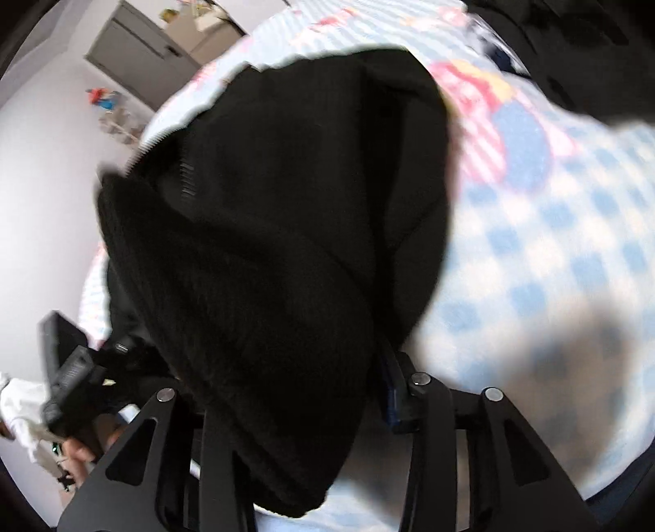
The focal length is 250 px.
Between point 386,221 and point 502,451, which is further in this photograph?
point 386,221

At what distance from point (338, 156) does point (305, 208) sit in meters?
0.035

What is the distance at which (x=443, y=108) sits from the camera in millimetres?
148

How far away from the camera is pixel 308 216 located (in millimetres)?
129

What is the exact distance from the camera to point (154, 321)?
0.060 m

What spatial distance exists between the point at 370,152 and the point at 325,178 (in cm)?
3.4

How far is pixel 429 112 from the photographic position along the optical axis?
0.483 feet

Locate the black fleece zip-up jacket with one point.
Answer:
(287, 246)

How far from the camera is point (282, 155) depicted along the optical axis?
13.7 cm

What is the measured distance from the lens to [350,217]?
12.4cm

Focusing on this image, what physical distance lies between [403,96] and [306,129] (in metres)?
0.086

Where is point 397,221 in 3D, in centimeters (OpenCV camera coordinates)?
(4.0, -2.8, 13.7)

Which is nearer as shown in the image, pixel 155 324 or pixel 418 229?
pixel 155 324

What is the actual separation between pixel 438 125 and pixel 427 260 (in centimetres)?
10.1

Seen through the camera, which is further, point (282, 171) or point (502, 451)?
point (282, 171)

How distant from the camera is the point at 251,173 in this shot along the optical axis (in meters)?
0.140

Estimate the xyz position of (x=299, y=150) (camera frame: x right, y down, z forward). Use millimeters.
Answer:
(-16, -70, 135)

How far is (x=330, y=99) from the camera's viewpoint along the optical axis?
13.5 cm
